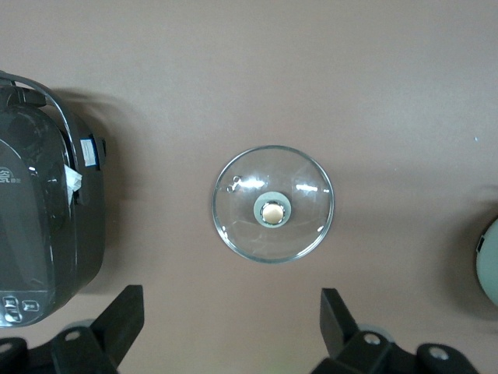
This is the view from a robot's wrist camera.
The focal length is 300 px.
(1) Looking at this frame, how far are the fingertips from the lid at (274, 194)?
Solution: I estimate 41.4 cm.
